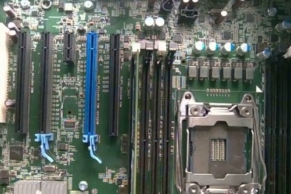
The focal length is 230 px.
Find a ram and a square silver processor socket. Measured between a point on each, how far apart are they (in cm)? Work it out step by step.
Ram: pixel (134, 126), depth ≈ 19.3 cm
Square silver processor socket: pixel (220, 149), depth ≈ 20.8 cm
Difference in the image plane ≈ 8.2 cm
Depth difference = 20.8 − 19.3 = 1.5 cm
Distance = √(difference in the image plane² + depth difference²) = √(8.2² + 1.5²) = 8.3 cm
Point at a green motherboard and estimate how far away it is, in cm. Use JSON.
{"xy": [77, 172], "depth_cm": 20.8}
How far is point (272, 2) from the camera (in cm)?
21.4
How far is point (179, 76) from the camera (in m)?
0.21
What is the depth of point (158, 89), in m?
0.21
